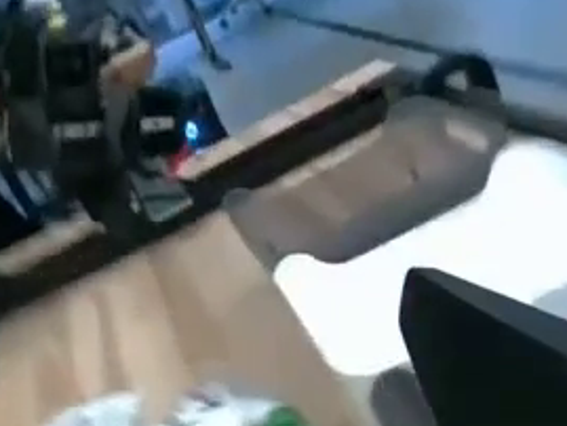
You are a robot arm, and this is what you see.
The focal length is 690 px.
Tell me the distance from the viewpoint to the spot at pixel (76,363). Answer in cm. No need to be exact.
Looks like 61 centimeters.
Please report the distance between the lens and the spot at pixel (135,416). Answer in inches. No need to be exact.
It's 19 inches away.
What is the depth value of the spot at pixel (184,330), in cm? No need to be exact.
About 60 centimeters from the camera.
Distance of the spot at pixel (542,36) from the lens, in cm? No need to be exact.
I'd estimate 292 centimeters.
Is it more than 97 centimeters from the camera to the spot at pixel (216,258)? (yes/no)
no
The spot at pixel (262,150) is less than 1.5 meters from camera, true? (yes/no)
yes
